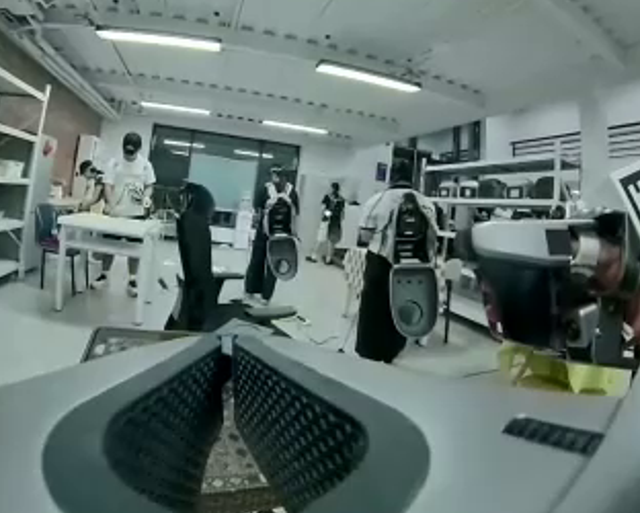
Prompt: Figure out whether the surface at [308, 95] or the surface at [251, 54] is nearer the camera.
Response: surface at [251, 54]

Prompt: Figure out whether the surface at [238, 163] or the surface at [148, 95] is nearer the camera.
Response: surface at [148, 95]

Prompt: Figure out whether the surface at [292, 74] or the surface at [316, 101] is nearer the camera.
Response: surface at [292, 74]

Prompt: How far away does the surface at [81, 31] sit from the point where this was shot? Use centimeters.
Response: 213

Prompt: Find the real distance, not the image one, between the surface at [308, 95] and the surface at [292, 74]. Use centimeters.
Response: 74

